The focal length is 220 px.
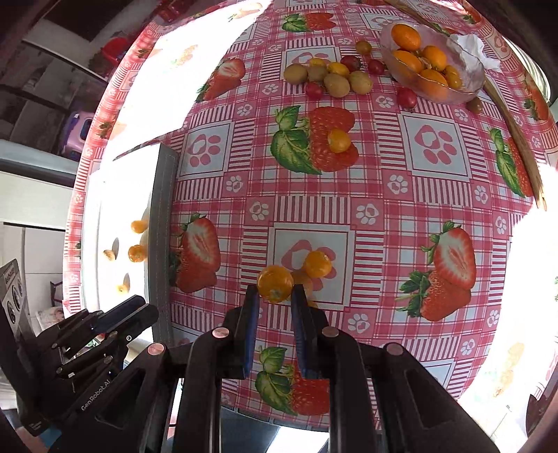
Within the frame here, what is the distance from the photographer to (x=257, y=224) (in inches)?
7.85

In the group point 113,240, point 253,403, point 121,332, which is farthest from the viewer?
point 113,240

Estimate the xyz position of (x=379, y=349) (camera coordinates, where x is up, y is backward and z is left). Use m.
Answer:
(-0.045, -0.071, -0.043)

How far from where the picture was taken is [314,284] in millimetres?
179

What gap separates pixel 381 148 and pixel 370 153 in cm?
1.2

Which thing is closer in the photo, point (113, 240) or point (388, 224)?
point (388, 224)

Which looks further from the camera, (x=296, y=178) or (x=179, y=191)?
(x=179, y=191)

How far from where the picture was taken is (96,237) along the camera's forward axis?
289 mm

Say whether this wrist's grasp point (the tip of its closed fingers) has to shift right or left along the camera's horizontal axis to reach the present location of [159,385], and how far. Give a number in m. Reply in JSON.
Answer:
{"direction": "left", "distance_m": 0.039}

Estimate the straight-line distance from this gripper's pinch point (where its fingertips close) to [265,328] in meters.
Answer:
0.077

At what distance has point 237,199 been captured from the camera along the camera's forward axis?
20.8 cm

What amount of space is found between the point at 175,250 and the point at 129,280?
0.103 metres

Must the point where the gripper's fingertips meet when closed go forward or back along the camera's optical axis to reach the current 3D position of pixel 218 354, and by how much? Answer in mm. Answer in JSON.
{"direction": "back", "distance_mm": 60}

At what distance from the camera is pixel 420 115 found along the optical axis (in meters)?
0.154

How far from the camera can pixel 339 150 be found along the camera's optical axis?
0.170 metres

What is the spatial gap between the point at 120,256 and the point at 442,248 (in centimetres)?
39.0

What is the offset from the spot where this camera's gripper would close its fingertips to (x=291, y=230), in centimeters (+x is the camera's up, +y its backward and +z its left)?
(4.3, -5.9, -1.5)

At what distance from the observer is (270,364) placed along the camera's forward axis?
0.605 ft

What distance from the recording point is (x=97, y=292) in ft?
0.922

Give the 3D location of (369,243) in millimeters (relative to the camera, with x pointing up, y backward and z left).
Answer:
(-5, -167, -80)

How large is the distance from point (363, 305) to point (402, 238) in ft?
0.216

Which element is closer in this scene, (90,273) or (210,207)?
(210,207)

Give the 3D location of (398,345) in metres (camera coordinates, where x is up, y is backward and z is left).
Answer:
(-0.042, -0.066, -0.049)

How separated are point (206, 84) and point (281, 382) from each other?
1.264 feet

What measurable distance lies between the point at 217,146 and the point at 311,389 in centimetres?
27.6

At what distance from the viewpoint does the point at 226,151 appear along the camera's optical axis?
21.7cm

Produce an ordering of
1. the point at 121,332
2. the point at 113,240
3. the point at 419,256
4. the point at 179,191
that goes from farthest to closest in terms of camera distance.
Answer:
the point at 113,240 → the point at 179,191 → the point at 419,256 → the point at 121,332
